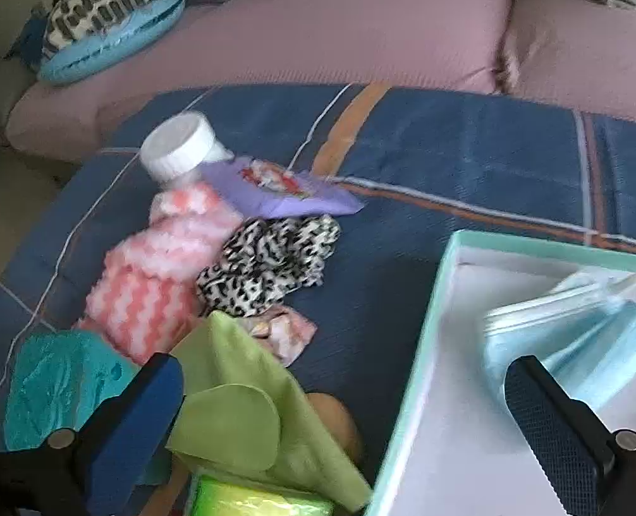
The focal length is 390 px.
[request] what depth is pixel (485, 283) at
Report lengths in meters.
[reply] 0.212
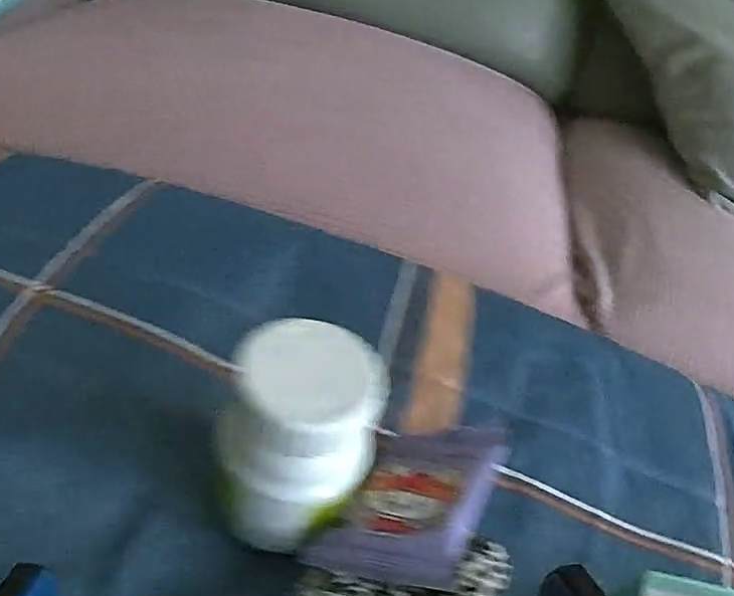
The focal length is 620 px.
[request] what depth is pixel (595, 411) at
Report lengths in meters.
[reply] 0.358
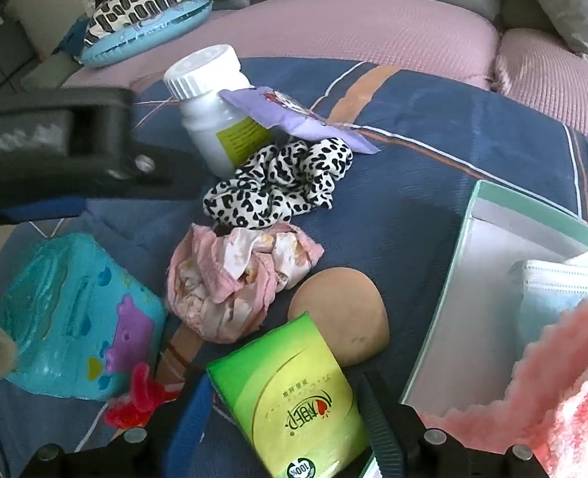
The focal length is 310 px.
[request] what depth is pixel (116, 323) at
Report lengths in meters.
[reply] 0.129
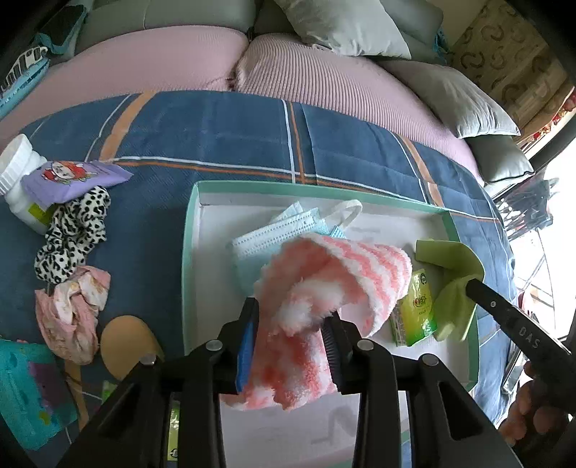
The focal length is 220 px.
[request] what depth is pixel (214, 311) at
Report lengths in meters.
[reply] 0.146
